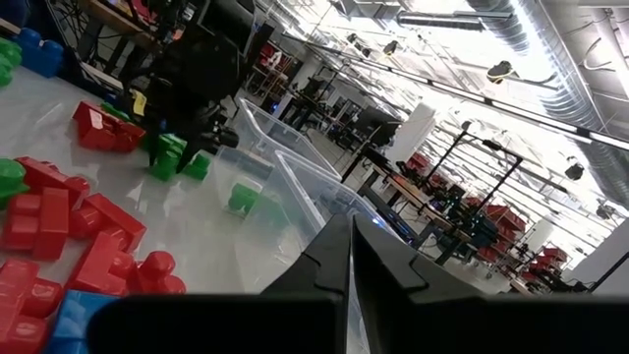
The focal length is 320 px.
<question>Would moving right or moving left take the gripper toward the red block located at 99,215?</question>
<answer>Left</answer>
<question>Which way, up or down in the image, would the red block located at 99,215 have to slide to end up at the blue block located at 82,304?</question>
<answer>Down</answer>
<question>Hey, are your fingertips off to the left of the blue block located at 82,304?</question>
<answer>Nope</answer>
